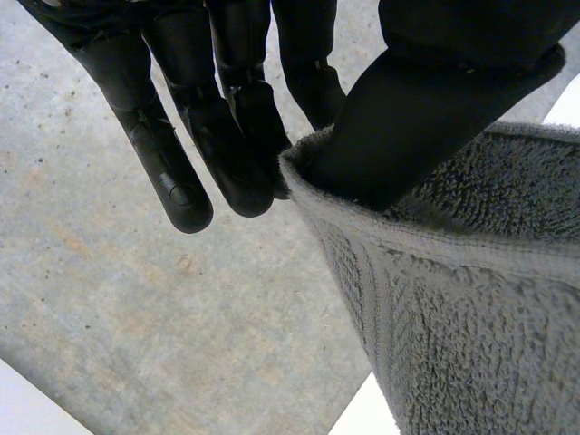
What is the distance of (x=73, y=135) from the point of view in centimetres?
68.0

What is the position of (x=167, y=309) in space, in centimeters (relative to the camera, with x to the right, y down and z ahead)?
(-23.0, 16.6, 65.9)

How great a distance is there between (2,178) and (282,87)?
0.562m

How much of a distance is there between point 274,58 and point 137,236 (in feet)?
1.495

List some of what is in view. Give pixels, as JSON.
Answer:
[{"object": "grey towel", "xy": [471, 317]}]

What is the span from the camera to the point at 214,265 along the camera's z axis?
68.1cm

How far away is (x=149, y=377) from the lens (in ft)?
2.102

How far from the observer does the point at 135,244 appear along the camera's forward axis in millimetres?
668

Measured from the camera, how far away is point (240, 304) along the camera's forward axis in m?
0.677

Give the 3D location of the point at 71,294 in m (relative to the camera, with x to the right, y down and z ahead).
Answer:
(-0.400, 0.136, 0.642)

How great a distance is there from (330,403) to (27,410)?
0.526 metres

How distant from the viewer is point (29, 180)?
2.160 ft

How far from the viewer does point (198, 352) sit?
65.6 cm

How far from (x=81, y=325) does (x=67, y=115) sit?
400 millimetres

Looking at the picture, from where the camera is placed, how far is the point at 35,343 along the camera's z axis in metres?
0.625
